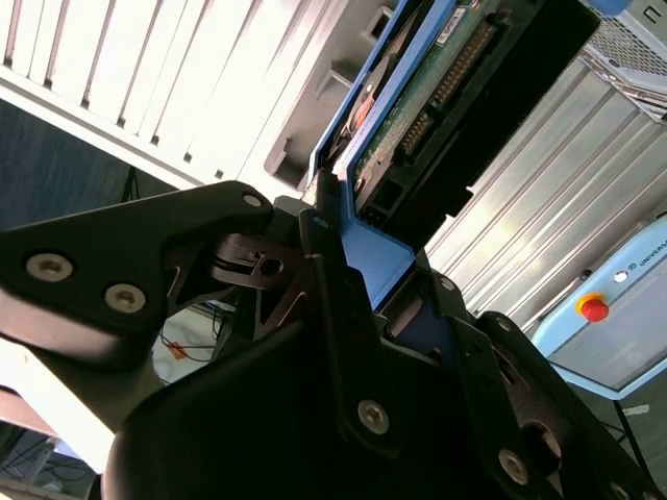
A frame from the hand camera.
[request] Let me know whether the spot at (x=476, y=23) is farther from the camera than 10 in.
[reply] no
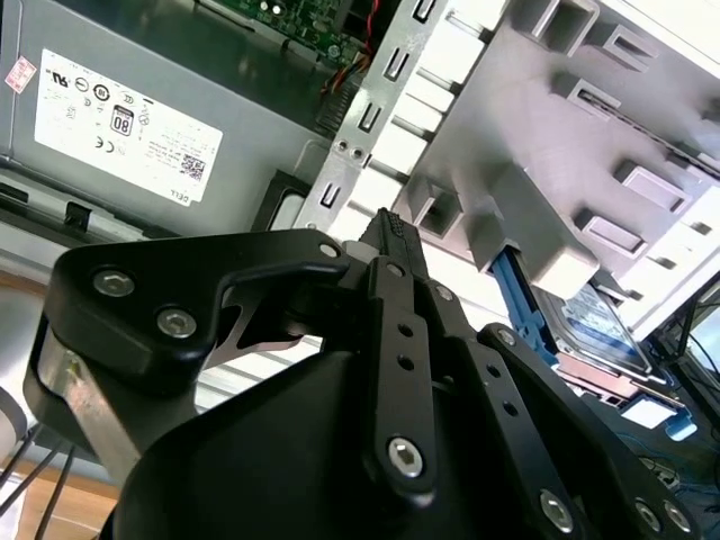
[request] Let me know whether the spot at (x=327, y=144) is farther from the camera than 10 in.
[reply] no
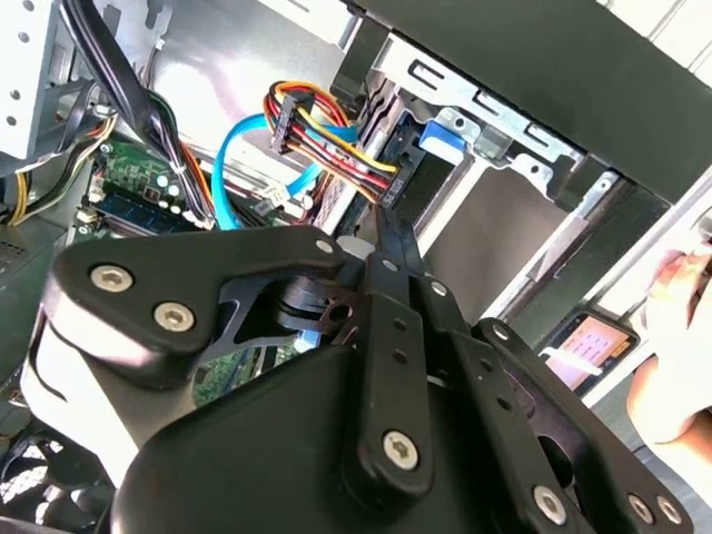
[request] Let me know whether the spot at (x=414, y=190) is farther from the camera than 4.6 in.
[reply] yes
